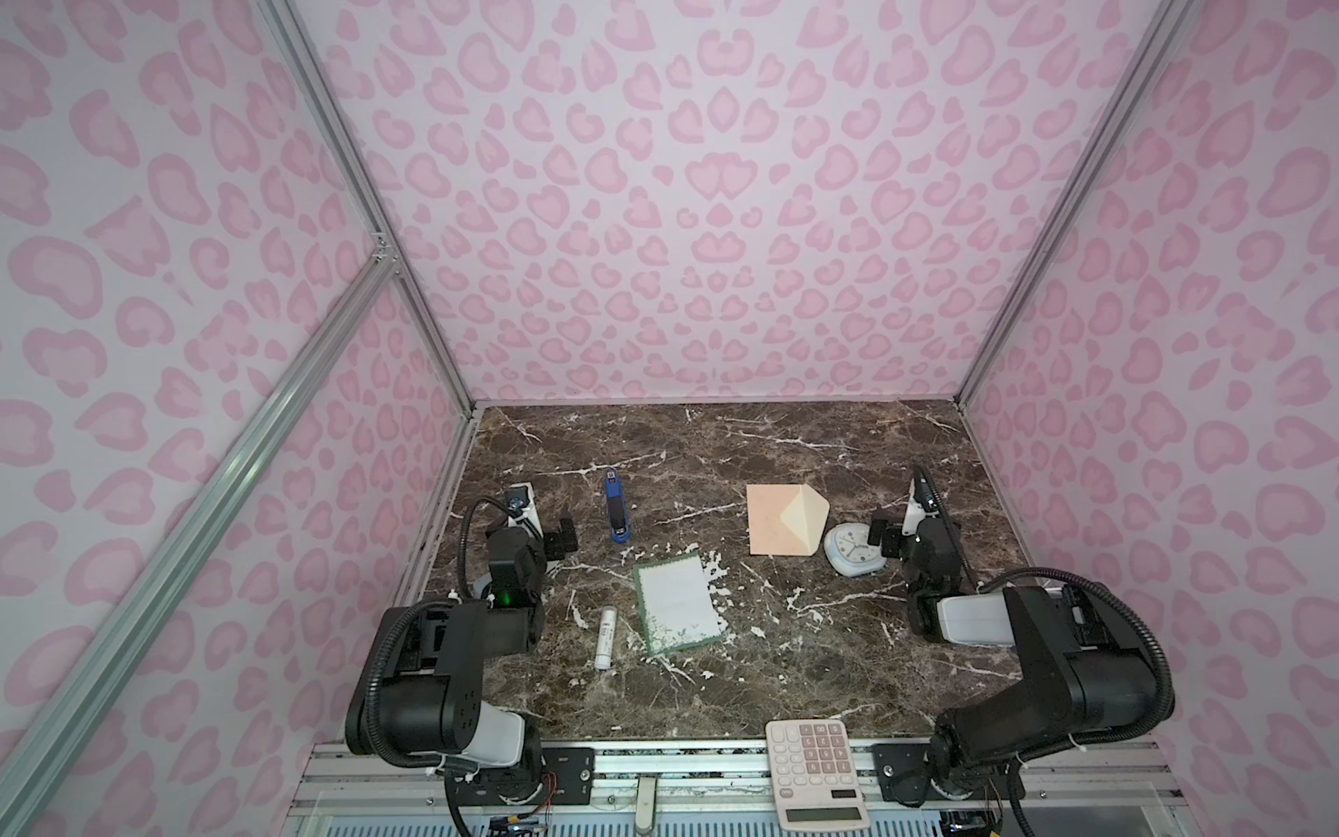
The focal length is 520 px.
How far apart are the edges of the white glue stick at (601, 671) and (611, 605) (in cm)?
10.4
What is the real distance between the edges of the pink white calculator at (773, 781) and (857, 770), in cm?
12.1
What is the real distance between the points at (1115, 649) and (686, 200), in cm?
85.6
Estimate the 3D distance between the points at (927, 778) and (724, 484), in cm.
58.5
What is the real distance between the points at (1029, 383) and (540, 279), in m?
1.001
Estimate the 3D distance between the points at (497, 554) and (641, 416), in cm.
57.0
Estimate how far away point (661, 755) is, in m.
0.777
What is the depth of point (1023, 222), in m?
0.938
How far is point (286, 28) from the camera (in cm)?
69.8
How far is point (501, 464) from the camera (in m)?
1.121
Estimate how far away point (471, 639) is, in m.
0.479
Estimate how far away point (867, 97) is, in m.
0.800
